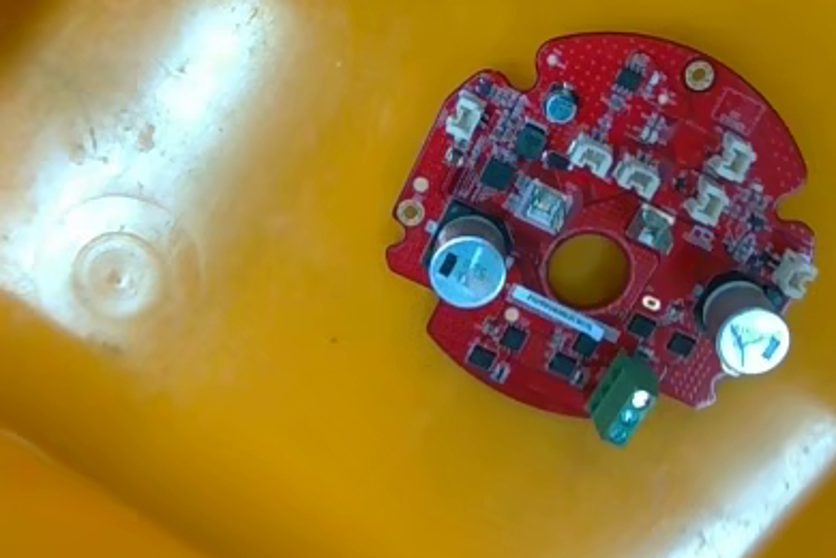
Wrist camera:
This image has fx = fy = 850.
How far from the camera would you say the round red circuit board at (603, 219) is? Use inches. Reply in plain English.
Measured from the camera, the round red circuit board at (603, 219) is 7.4 in away.

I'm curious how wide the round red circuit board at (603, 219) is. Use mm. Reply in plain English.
A grasp on the round red circuit board at (603, 219) requires a jaw opening of about 92 mm.

